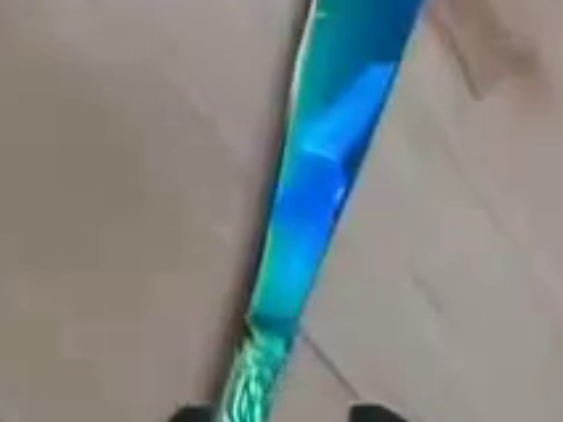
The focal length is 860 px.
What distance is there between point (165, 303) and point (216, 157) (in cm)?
2.7

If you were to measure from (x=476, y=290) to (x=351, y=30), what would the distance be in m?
0.06

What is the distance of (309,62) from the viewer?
0.487 feet

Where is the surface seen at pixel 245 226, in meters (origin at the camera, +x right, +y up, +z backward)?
(-0.007, -0.003, -0.152)

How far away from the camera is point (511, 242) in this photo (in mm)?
178

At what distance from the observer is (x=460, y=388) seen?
0.18m

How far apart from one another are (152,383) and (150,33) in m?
0.06

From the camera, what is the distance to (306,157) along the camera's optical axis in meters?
0.15

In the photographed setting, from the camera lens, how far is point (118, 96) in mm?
138

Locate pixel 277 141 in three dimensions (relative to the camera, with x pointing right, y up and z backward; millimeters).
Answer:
(-1, 12, -152)

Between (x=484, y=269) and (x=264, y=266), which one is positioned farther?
(x=484, y=269)

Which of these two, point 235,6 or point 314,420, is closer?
point 235,6

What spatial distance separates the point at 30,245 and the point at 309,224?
4.9cm

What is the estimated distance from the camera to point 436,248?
0.559 ft

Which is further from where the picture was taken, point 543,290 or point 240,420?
point 543,290

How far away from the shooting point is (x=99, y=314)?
14.4cm

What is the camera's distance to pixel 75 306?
14.2 centimetres

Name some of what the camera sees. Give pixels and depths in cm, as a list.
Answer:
- iridescent blue knife [335, 123]: 15.2 cm
